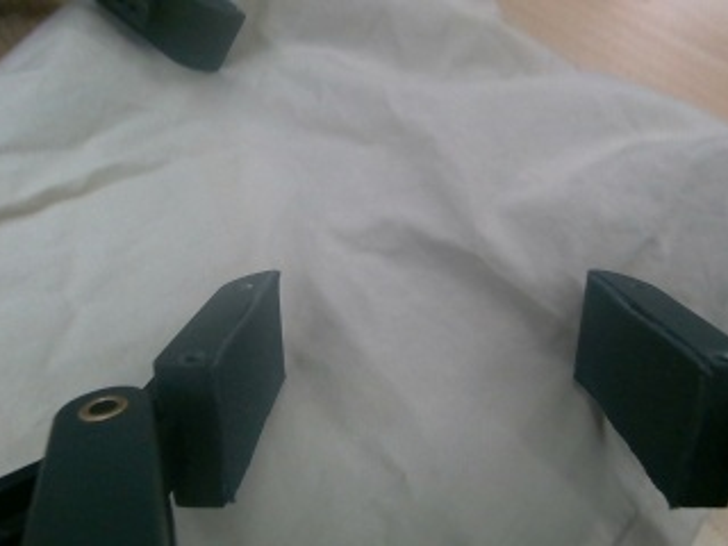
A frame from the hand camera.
Operator: Depth reading at the spot at pixel (164, 73)? Use inches. Return JSON.
Robot: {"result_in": 5.4}
Operator: Which of the spot at pixel (679, 48) and the spot at pixel (374, 376) is the camera farther from? Return JSON.
Robot: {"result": "spot at pixel (679, 48)"}
Operator: What distance separates the spot at pixel (308, 233) from the camera? Use inches. Return JSON.
Robot: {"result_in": 4.3}
Operator: Find the distance between the spot at pixel (290, 522) and the camera. Use inches. Return JSON.
Robot: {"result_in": 3.4}
Operator: Which of the spot at pixel (37, 410) and the spot at pixel (160, 208) is at the front, depth-wise? Return JSON.
Robot: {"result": "spot at pixel (37, 410)"}
